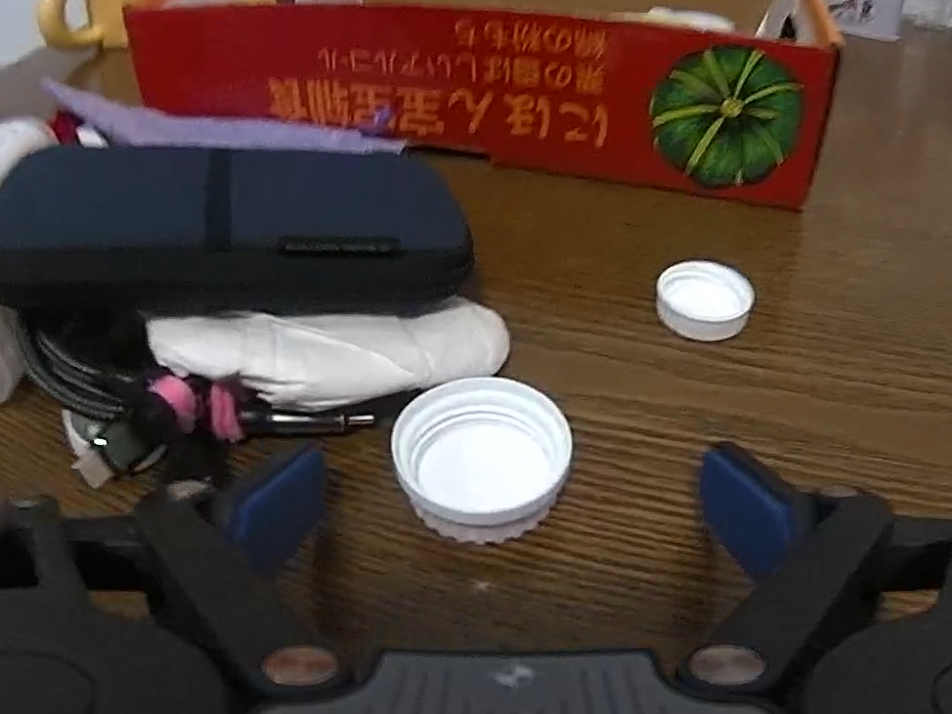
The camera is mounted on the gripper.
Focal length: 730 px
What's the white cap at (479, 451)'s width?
Around 3.9 centimetres, I'd say.
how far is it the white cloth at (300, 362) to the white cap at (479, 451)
I'd say 4.8 centimetres.
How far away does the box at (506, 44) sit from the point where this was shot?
Close to 26.9 centimetres.
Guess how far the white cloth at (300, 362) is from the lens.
The white cloth at (300, 362) sits about 16.9 centimetres away.
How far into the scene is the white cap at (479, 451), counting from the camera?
I'd say 16.4 centimetres.
